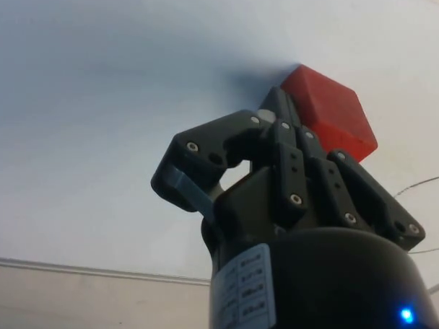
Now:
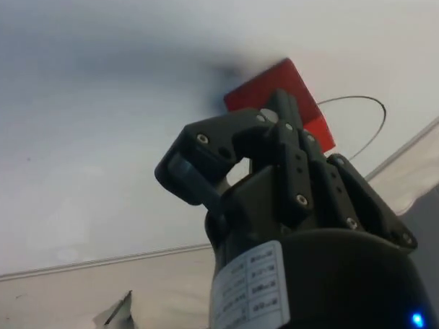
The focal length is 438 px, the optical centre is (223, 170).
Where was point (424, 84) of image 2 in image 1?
out of view
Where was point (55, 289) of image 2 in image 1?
[172, 302]
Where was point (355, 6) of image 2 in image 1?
out of view
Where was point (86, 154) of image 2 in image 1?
hidden
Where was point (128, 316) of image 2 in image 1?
out of view
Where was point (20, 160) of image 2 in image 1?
hidden
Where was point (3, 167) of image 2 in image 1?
hidden
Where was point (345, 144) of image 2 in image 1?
out of view
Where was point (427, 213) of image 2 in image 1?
out of view
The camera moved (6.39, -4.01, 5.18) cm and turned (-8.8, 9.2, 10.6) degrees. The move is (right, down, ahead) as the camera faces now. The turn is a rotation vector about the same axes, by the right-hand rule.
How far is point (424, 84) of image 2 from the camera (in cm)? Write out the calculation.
Match in image 1: out of view, so can't triangulate
Estimated depth ≈ 36.7 cm
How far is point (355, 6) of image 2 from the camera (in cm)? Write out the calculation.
Match in image 1: out of view, so can't triangulate
Estimated depth ≈ 25.6 cm
